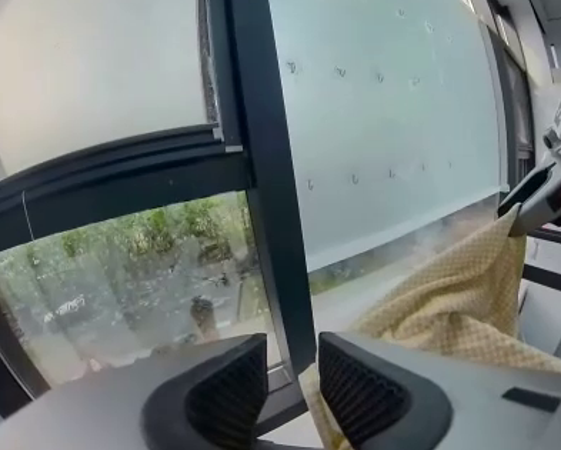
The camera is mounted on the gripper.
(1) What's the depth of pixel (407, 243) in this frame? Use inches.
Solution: That's 32.3 in.
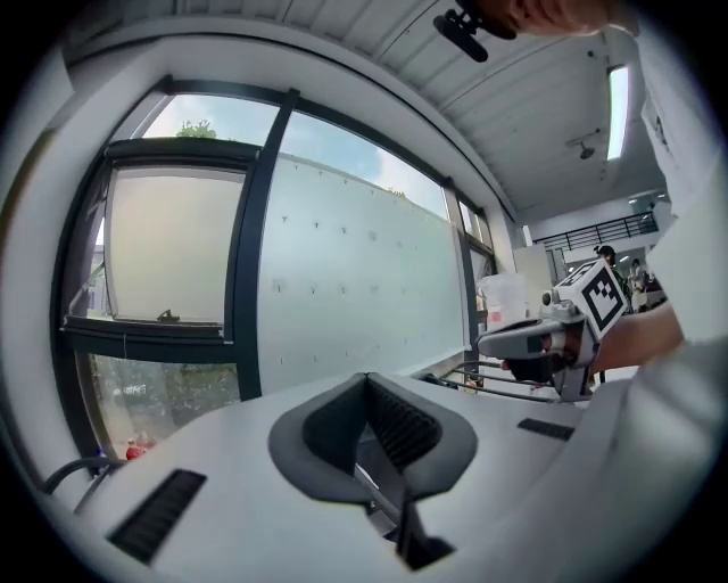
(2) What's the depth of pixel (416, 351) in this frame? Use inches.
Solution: That's 41.6 in.
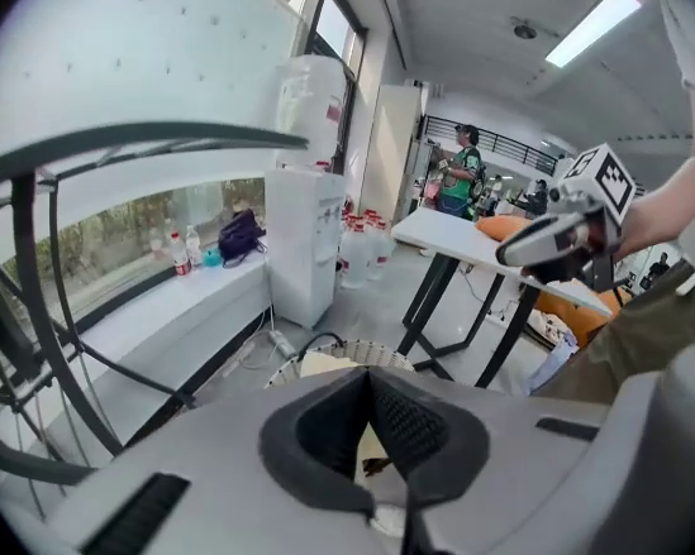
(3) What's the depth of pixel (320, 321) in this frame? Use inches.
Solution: That's 47.0 in.
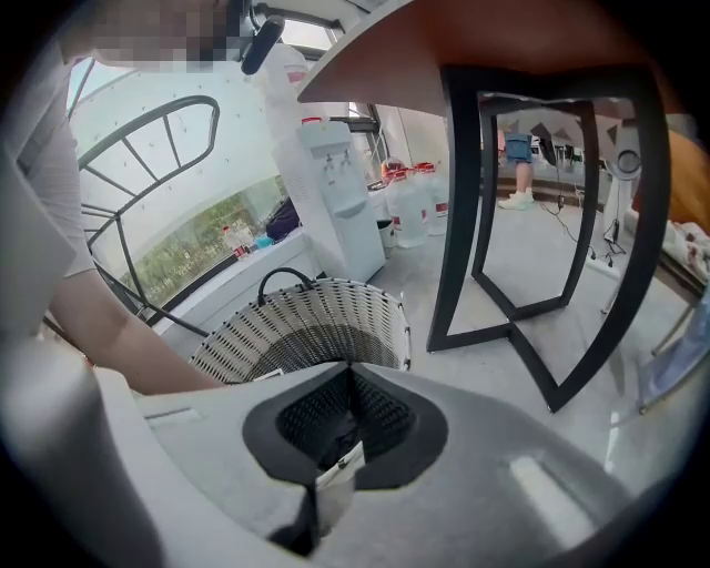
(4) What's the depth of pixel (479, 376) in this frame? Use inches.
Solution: That's 15.8 in.
